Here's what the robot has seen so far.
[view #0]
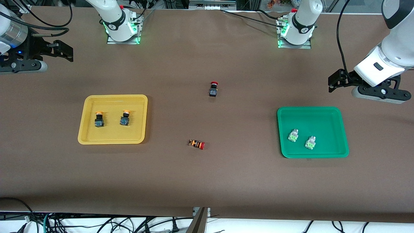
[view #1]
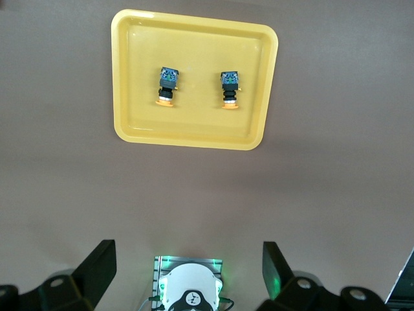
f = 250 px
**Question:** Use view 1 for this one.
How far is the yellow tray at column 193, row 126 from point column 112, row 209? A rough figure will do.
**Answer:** 30 centimeters

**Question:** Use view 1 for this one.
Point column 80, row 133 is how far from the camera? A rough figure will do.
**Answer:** 57 centimeters

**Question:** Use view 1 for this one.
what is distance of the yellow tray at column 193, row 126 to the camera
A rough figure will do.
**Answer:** 58 centimeters

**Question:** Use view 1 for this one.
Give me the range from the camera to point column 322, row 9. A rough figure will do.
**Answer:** 51 centimeters

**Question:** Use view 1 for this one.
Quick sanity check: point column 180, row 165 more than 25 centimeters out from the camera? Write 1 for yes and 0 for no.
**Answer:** 1

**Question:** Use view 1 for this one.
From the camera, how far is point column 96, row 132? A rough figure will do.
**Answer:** 57 centimeters

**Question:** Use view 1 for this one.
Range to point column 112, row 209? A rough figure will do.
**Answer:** 64 centimeters

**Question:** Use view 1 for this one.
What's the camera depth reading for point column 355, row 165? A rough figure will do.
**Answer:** 64 centimeters

